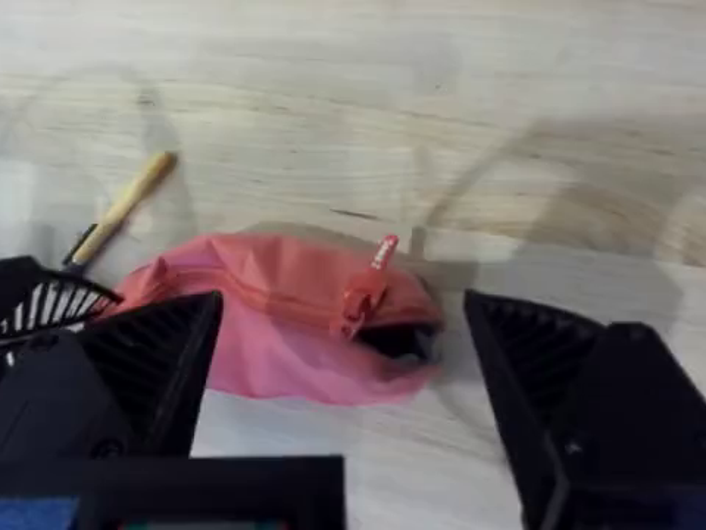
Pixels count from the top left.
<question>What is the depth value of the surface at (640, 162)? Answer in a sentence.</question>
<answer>Its depth is about 29.1 cm.</answer>
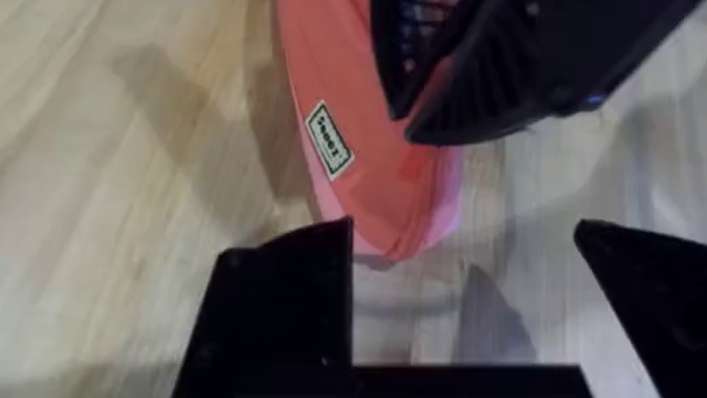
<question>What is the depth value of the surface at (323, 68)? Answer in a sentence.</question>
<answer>Its depth is about 22.2 cm.</answer>
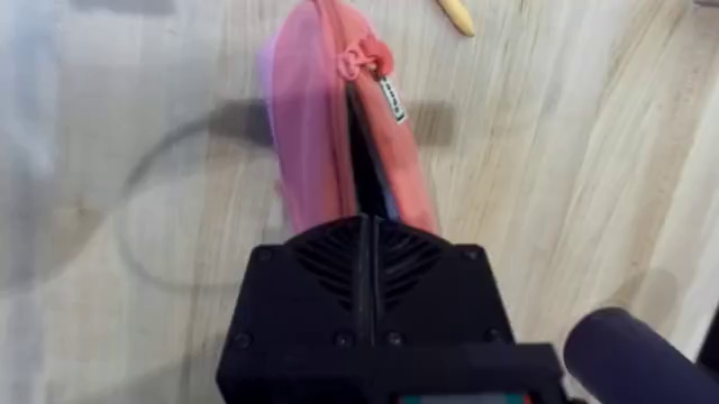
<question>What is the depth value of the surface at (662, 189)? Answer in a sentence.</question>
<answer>Its depth is about 33.5 cm.</answer>
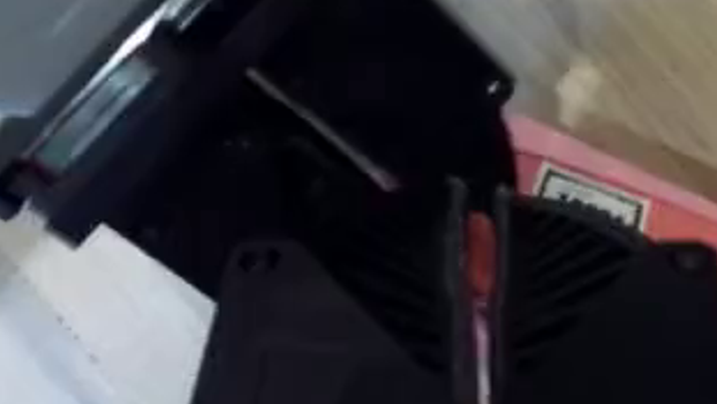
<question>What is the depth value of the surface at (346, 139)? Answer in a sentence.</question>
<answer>Its depth is about 19.5 cm.</answer>
